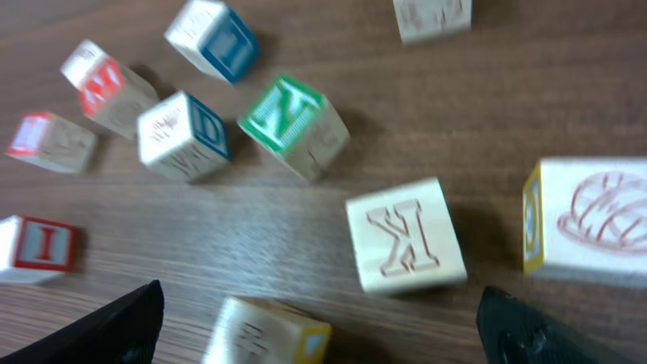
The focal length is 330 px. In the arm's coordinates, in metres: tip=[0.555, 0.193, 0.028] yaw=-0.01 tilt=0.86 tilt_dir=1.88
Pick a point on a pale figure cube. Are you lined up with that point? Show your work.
Pale figure cube: pixel (405, 243)
Going straight down, the gripper lands at: (351, 304)
Offset right in the picture ≈ 0.026 m
Offset up in the picture ≈ 0.016 m
Picture right, in the arm's axes = (cos(yaw), sin(yaw)) = (cos(-0.01), sin(-0.01)) = (1.000, -0.010)
Picture up, in the arm's axes = (-sin(yaw), cos(yaw)) = (0.010, 1.000)
Move = offset right × picture right + offset up × picture up = 0.026 × (1.000, -0.010) + 0.016 × (0.010, 1.000) = (0.026, 0.016) m
Target = tip + move = (0.555, 0.193) + (0.026, 0.016) = (0.581, 0.209) m
Distance to move = √(0.026² + 0.016²) = 0.031 m
Lined up (within 0.02 m)? 0.031 ≥ 0.02, so no
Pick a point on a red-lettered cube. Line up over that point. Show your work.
Red-lettered cube: pixel (36, 241)
Going straight down, the gripper lands at: (351, 304)
Offset right in the picture ≈ -0.175 m
Offset up in the picture ≈ 0.031 m
Picture right, in the arm's axes = (cos(yaw), sin(yaw)) = (cos(-0.01), sin(-0.01)) = (1.000, -0.010)
Picture up, in the arm's axes = (-sin(yaw), cos(yaw)) = (0.010, 1.000)
Move = offset right × picture right + offset up × picture up = -0.175 × (1.000, -0.010) + 0.031 × (0.010, 1.000) = (-0.175, 0.033) m
Target = tip + move = (0.555, 0.193) + (-0.175, 0.033) = (0.380, 0.226) m
Distance to move = √((-0.175)² + 0.033²) = 0.178 m
Lined up already (within 0.02 m)? 0.178 ≥ 0.02, so no
